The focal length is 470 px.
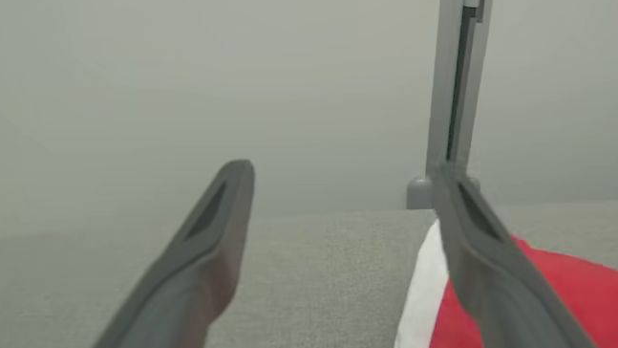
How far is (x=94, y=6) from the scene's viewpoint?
1.851ft

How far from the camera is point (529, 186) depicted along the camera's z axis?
2.245ft

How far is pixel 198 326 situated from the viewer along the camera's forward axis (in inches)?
2.97

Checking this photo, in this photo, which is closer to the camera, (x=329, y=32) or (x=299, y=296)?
(x=299, y=296)

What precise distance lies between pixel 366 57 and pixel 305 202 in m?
0.231

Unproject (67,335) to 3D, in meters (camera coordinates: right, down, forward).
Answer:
(-0.143, 0.096, 0.299)

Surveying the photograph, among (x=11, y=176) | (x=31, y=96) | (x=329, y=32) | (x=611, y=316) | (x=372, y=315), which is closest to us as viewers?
(x=611, y=316)

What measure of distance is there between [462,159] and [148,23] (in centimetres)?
45.4

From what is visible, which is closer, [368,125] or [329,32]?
[329,32]

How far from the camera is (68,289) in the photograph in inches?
13.44

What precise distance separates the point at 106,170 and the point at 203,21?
10.07 inches

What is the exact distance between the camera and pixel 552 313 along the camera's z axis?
66 millimetres

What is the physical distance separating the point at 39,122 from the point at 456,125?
0.558m

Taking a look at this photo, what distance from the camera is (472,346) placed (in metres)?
0.220

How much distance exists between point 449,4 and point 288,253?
384 mm

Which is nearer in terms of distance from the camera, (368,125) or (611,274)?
(611,274)

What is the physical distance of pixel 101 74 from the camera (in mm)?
606

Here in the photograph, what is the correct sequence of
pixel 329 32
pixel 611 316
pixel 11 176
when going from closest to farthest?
pixel 611 316
pixel 329 32
pixel 11 176

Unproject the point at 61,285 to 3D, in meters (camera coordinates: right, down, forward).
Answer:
(-0.170, 0.077, 0.347)

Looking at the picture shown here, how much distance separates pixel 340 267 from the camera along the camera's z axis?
33.7cm

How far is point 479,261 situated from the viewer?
0.077 m

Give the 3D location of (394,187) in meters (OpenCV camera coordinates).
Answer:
(0.127, 0.021, 0.684)

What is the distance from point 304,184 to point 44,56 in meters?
0.365
